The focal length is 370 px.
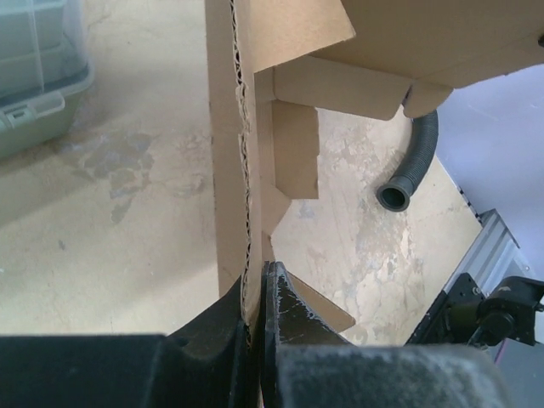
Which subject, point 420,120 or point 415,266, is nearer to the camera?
point 415,266

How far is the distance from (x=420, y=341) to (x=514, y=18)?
1.476 ft

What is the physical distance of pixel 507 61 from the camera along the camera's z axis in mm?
304

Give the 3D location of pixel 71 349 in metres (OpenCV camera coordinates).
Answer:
(-0.019, 0.014, 0.035)

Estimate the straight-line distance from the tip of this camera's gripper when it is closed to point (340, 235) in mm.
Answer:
407

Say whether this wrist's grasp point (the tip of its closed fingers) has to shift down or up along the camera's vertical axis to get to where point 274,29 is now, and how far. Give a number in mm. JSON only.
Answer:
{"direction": "up", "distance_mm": 102}

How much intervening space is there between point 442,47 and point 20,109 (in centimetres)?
33.5

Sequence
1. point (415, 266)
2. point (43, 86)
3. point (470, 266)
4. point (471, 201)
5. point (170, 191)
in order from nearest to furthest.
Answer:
point (43, 86) < point (170, 191) < point (415, 266) < point (470, 266) < point (471, 201)

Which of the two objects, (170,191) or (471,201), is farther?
(471,201)

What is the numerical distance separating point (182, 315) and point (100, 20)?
0.378 meters

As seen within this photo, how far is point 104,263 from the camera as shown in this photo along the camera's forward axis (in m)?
0.382

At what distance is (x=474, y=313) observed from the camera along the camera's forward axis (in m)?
0.527

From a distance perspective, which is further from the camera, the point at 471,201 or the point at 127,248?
the point at 471,201

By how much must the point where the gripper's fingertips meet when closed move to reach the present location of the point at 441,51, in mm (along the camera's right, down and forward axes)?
(144, -153, 152)

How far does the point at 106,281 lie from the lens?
37.8cm

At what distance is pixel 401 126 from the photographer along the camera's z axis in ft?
2.289

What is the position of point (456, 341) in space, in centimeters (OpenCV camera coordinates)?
(28.7, 21.3, 55.3)

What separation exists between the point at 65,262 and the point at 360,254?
0.384 meters

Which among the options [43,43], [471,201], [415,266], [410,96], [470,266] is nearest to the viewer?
[43,43]

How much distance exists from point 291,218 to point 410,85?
23.1cm

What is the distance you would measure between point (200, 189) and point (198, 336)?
389mm

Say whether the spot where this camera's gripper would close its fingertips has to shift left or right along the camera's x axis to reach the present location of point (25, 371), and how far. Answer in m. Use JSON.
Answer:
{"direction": "left", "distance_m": 0.020}

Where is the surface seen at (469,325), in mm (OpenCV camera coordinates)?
(294, 180, 530)

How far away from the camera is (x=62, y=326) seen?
348 mm

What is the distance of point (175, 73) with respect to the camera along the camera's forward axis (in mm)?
496

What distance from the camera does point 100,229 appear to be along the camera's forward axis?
391mm

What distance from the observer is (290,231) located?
1.649 ft
